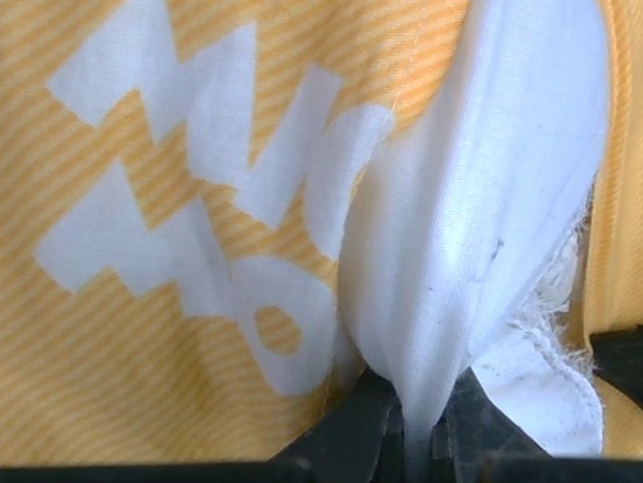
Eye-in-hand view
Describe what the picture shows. A dark gripper pinches bunched white fabric next to yellow-orange striped fabric printed with large white shapes.
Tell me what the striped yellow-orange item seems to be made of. Woven cloth
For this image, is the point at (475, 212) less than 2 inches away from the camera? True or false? False
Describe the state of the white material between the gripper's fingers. It is bunched up and pinched between the dark gripper fingers.
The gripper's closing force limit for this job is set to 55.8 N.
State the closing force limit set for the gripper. The gripper's closing force limit is 55.8 N.
